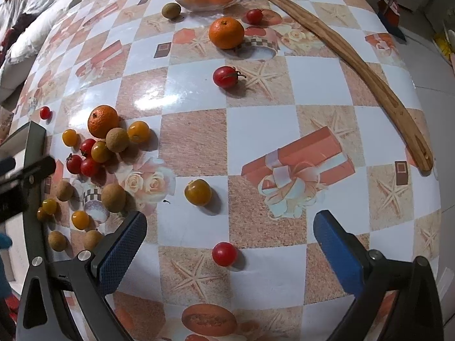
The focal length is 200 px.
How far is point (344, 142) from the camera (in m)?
0.164
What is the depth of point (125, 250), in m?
0.079
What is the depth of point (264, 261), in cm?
14.9
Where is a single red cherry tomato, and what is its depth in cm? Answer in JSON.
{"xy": [223, 254], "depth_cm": 13.9}
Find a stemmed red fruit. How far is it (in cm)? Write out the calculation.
Pixel: (225, 76)
Edges: (216, 85), (236, 69)
Apparent size = sqrt((236 - 216)^2 + (85 - 69)^2) = 26 px
Real size ≈ 2.4 cm
Distance = focal length * real size / apparent size = 200 * 2.4 / 26 = 18.5 cm
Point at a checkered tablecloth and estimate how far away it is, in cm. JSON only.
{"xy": [199, 142], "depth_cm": 17.8}
